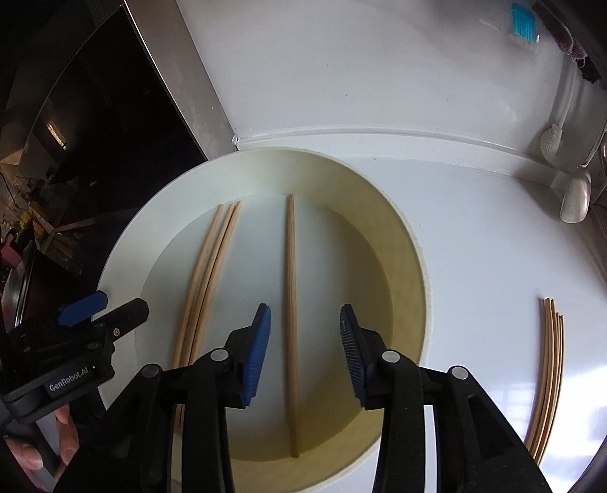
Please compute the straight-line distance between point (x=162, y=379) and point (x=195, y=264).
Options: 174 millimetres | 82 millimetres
174 millimetres

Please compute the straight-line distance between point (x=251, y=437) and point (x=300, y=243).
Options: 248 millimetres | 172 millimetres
172 millimetres

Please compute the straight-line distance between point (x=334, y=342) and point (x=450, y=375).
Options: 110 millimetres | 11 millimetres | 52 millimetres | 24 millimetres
110 millimetres

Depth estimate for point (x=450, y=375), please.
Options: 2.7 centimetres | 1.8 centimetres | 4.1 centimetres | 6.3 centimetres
6.3 centimetres

